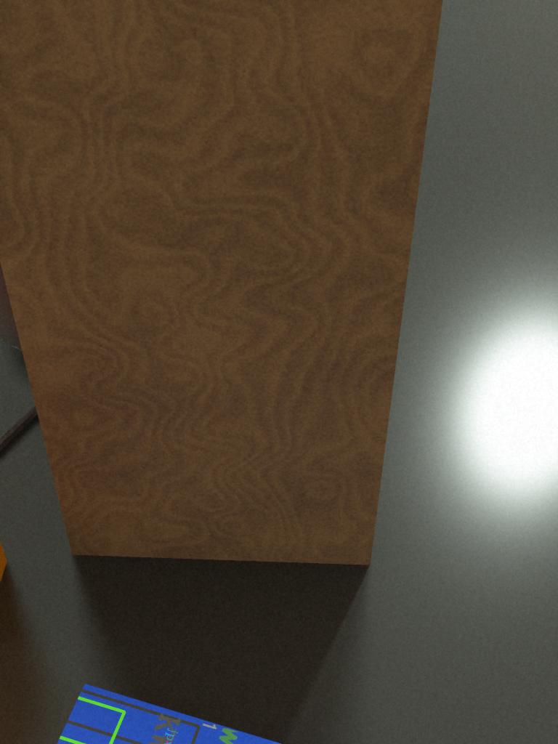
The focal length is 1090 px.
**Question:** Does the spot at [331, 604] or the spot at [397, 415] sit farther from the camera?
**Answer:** the spot at [397, 415]

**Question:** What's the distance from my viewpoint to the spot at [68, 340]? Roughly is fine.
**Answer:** 0.50 meters

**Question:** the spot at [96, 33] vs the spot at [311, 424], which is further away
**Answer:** the spot at [311, 424]

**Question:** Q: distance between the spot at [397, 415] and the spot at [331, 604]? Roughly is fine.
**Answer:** 0.15 meters

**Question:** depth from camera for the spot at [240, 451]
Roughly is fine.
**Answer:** 0.56 meters

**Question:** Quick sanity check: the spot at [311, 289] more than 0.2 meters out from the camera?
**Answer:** yes

